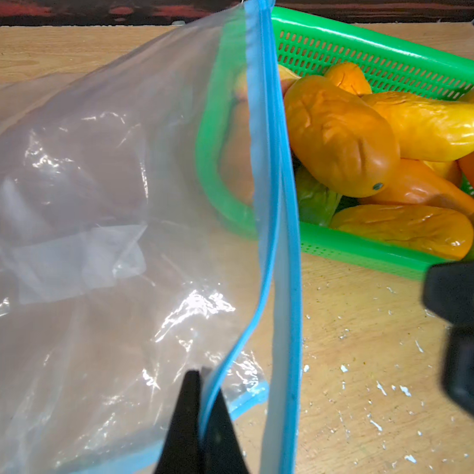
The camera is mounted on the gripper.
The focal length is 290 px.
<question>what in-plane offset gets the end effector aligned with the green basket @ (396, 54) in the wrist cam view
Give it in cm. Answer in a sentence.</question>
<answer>The horizontal and vertical correction to target the green basket @ (396, 54) is 23.7 centimetres to the right and 9.7 centimetres up.</answer>
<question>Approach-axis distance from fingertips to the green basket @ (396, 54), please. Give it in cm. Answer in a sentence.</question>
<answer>The fingertips would come level with the green basket @ (396, 54) after a forward move of 32.1 centimetres.</answer>
